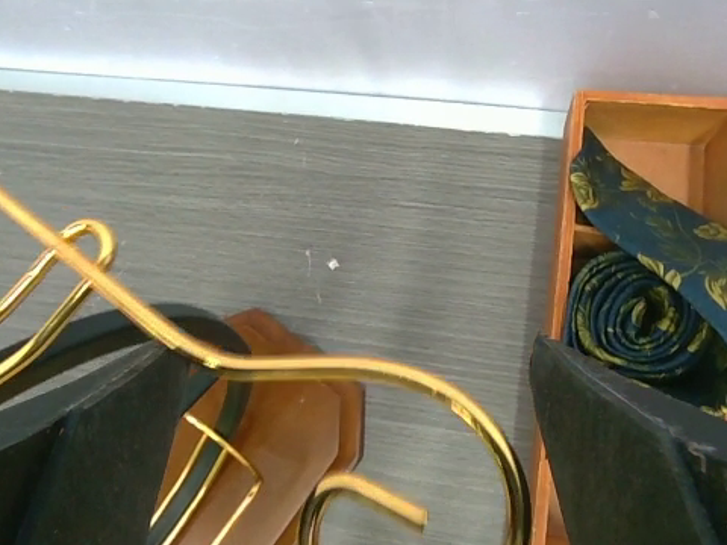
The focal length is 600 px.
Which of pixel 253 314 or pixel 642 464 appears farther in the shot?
pixel 253 314

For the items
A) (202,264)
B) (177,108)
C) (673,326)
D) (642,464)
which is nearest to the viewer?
(642,464)

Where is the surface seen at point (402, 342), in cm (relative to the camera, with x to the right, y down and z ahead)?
(2.5, 4.5, 37.9)

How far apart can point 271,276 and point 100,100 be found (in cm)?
20.8

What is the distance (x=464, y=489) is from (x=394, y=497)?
0.042m

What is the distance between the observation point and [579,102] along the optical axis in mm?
348

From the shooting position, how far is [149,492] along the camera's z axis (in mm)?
125

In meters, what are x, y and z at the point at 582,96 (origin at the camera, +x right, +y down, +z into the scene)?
(0.128, -0.103, 0.348)

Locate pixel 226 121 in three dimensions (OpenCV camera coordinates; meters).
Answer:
(-0.101, -0.112, 0.442)

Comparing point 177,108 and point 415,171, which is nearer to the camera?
point 415,171

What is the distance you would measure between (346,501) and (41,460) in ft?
0.991

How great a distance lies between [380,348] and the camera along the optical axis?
1.249 feet

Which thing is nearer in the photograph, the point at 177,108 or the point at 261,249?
the point at 261,249

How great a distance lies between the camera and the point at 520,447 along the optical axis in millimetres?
352

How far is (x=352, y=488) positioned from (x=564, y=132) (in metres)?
0.262

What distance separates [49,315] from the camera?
16.82 inches

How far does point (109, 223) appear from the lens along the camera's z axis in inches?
17.24

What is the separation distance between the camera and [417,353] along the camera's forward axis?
0.376m

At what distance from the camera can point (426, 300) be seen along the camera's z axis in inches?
15.10

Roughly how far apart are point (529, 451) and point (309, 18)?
294 millimetres

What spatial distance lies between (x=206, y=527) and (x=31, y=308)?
0.210 metres

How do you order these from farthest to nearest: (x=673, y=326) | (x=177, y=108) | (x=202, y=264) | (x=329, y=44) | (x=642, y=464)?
(x=177, y=108) > (x=202, y=264) > (x=329, y=44) > (x=673, y=326) > (x=642, y=464)

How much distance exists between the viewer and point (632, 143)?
1.241 ft
